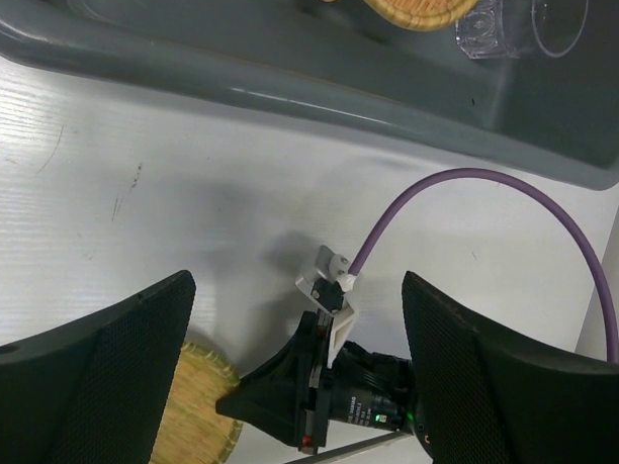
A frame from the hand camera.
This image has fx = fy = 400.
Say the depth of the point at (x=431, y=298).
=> 112 millimetres
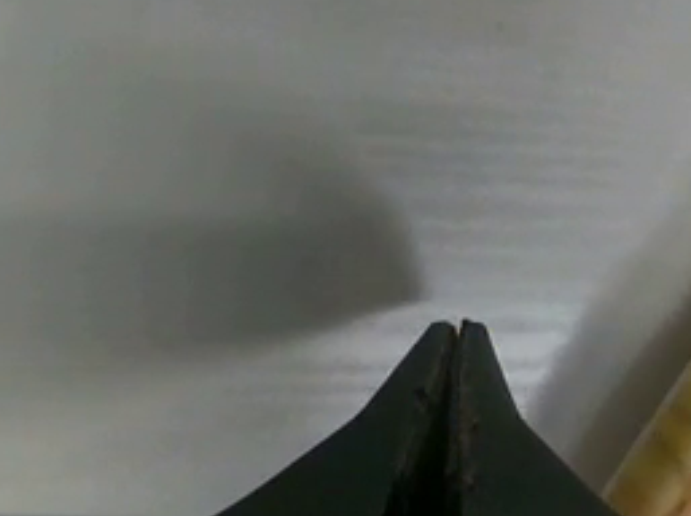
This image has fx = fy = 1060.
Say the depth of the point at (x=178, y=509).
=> 162 millimetres
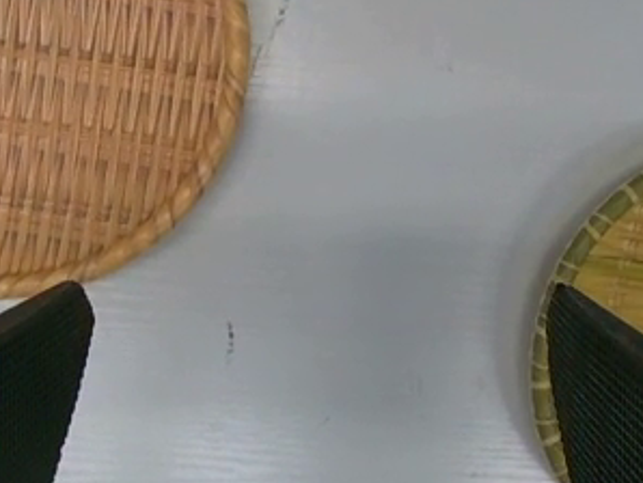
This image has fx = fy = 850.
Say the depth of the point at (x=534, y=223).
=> 342 millimetres
